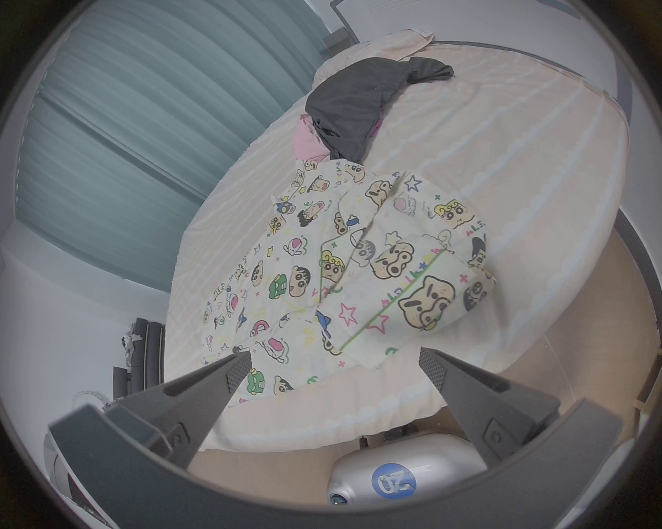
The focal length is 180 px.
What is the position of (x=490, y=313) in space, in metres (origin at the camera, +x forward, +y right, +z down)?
(0.136, 0.159, 0.048)

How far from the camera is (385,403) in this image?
0.160 meters

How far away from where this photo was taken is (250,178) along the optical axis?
65.7 cm

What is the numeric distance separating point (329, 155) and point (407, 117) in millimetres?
196

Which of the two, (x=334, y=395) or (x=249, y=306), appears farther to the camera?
(x=249, y=306)

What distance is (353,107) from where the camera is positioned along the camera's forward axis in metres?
0.323

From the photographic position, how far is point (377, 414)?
16.1 cm

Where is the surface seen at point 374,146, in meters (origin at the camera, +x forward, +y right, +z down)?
(0.315, 0.090, -0.241)

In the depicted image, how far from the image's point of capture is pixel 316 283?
0.258 m

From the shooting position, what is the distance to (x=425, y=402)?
14.4cm

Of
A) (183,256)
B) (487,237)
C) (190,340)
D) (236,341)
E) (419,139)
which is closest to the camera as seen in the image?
(487,237)

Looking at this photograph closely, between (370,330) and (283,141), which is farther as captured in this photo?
(283,141)

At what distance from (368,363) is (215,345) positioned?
37.9cm

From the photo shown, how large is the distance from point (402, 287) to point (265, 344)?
9.11 inches

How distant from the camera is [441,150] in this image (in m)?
0.227

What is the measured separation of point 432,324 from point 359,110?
0.441m

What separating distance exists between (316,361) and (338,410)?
0.068 m

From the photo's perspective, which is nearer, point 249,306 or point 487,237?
point 487,237

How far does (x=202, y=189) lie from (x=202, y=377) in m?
1.755

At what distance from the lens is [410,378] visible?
15.6 cm

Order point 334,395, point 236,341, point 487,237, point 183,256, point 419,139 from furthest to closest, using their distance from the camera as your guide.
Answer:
point 183,256, point 236,341, point 419,139, point 334,395, point 487,237

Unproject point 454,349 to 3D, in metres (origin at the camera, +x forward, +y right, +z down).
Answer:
(0.144, 0.124, 0.084)

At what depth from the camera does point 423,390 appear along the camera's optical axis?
14.6 cm
